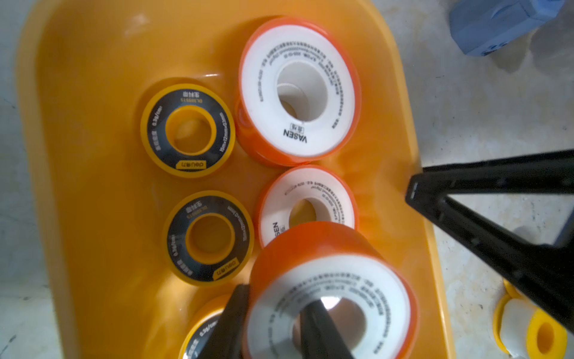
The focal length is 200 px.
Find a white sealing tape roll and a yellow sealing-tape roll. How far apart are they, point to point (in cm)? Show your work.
White sealing tape roll: pixel (308, 182), depth ≈ 13.0 cm
Yellow sealing-tape roll: pixel (208, 228), depth ≈ 12.9 cm
Offset in the image plane ≈ 7.0 cm
Depth offset = 13.0 − 12.9 = 0.1 cm
Distance = √(offset in the image plane² + depth offset²) = √(7.0² + 0.1²) = 7.0 cm
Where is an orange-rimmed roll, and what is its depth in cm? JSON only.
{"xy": [300, 86], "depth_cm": 12.1}
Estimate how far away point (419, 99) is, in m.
0.198
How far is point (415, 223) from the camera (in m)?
0.110
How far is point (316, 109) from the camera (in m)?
0.119
